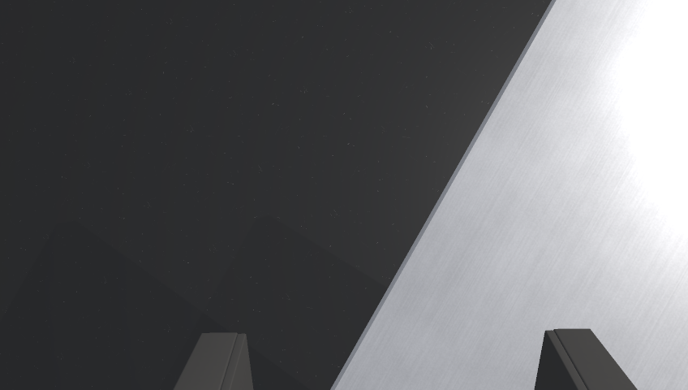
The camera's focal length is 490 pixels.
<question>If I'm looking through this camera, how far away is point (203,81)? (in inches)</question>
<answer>52.6 in</answer>
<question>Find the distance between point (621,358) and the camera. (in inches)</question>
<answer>7.7 in</answer>
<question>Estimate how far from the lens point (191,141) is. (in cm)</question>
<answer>131.8 cm</answer>
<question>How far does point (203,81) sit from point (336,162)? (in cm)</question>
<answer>44.7 cm</answer>
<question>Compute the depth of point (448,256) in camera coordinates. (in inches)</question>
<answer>8.6 in</answer>
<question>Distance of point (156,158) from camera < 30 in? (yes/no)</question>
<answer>No</answer>
